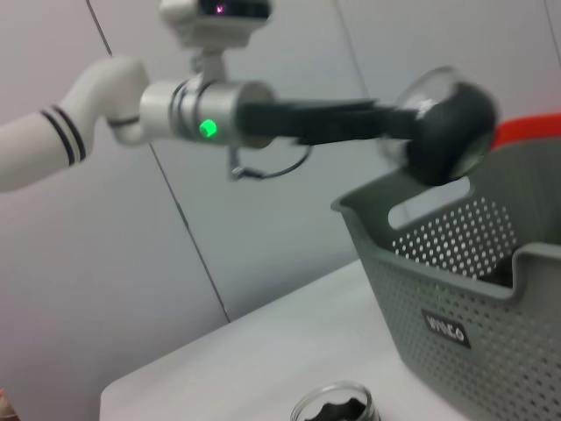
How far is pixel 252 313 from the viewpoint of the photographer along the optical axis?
0.869 m

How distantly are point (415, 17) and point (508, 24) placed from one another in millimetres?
166

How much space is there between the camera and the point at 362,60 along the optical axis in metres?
0.876

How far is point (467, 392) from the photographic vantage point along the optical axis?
430 millimetres

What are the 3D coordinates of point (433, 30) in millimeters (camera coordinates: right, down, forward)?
(243, -303, 884)

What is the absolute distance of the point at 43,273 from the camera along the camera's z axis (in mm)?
840

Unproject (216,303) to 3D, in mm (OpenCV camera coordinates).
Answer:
(-119, 156, 916)

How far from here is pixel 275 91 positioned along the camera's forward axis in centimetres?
86.9

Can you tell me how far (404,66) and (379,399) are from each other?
0.569 meters

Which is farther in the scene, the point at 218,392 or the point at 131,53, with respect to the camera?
the point at 131,53

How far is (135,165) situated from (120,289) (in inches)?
8.11

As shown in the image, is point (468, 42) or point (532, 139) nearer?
point (532, 139)

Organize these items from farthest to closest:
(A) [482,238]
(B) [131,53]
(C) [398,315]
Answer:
1. (B) [131,53]
2. (A) [482,238]
3. (C) [398,315]

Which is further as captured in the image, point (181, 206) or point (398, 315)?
point (181, 206)

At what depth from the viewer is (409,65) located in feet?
2.923

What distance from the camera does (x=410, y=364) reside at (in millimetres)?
537

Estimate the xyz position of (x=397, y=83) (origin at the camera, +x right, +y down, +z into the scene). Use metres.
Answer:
(0.185, -0.216, 0.884)

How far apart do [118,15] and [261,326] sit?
1.677 feet

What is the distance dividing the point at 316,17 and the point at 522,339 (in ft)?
2.188

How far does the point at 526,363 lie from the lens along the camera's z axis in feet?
1.098

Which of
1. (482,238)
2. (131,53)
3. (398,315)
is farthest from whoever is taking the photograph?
(131,53)

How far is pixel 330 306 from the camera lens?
2.545 feet

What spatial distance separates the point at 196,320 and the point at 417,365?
48.9 cm
